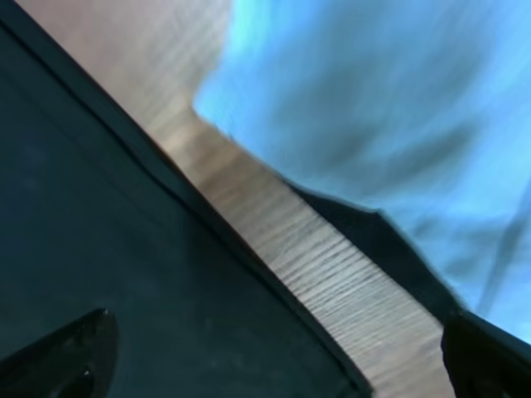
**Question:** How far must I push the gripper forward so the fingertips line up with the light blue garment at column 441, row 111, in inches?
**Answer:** About 2.2 in

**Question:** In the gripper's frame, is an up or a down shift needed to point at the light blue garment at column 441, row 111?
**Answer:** Up

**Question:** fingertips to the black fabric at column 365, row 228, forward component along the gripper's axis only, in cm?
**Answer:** About 6.6 cm

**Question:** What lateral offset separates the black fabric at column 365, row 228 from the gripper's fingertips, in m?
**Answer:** Right 0.037 m

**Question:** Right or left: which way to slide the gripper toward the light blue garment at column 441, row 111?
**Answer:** Right

